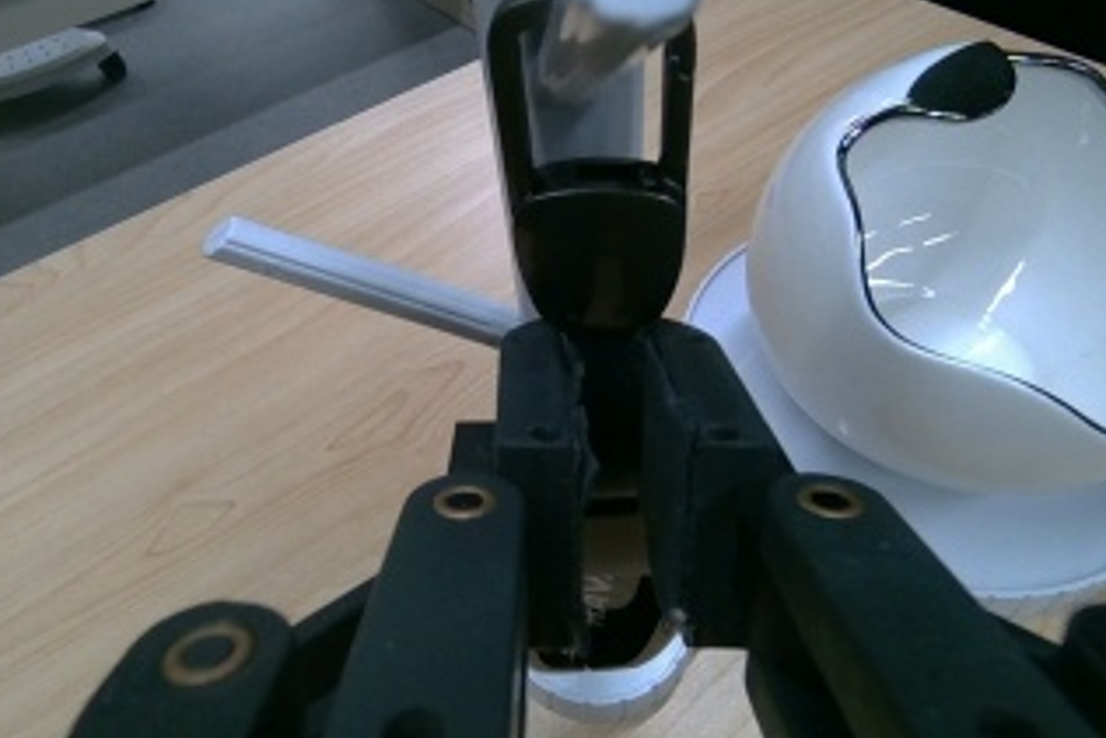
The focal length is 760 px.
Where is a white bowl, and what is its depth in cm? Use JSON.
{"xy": [1002, 243], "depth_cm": 26.2}
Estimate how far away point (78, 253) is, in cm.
36.5
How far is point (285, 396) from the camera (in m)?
0.30
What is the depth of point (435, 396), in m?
0.29
